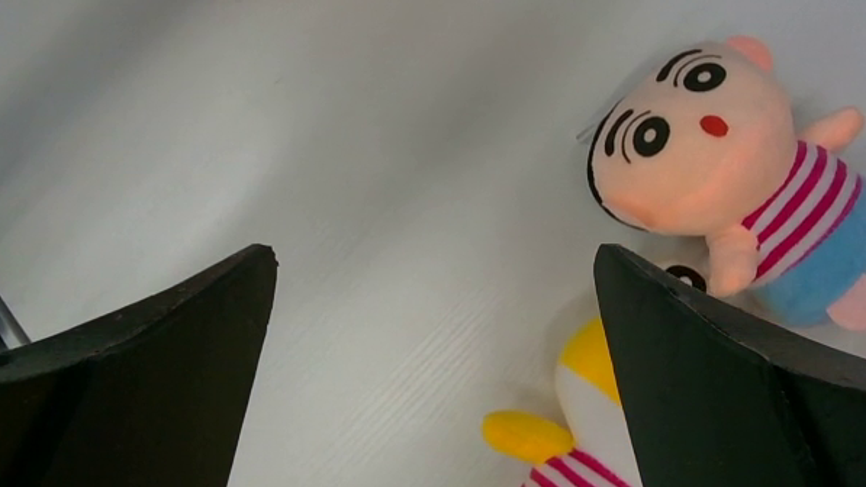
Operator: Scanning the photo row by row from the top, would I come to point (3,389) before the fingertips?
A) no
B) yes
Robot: A)
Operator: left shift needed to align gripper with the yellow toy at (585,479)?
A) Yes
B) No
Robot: B)
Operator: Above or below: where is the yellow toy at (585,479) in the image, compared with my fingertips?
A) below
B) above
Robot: A)
